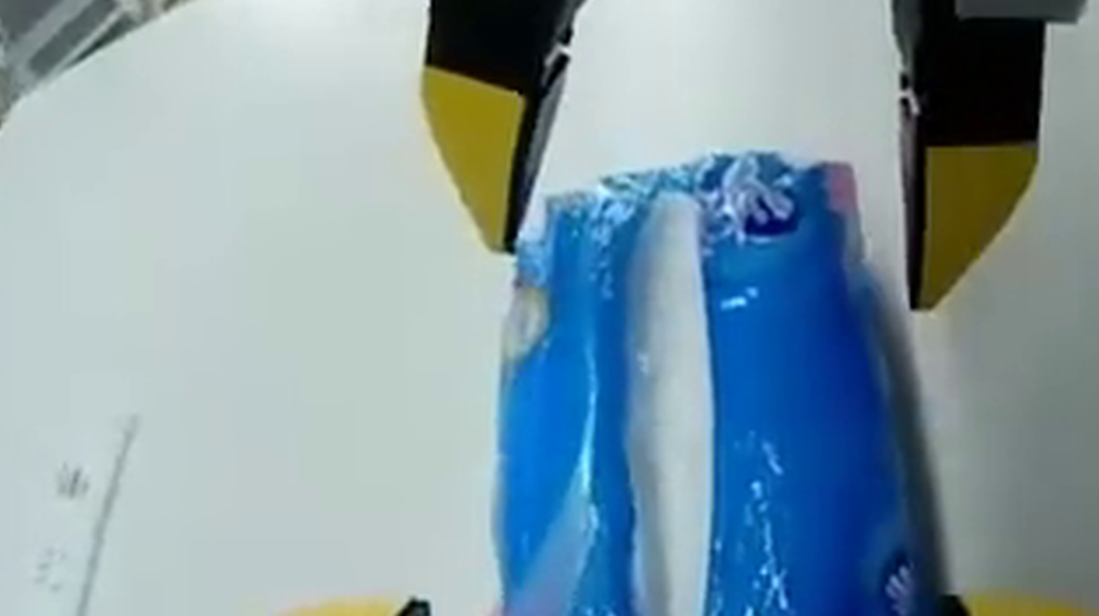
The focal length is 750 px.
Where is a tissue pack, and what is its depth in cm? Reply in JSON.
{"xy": [705, 498], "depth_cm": 13.0}
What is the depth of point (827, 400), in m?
0.139
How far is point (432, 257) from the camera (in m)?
0.266
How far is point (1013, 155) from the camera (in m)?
0.113
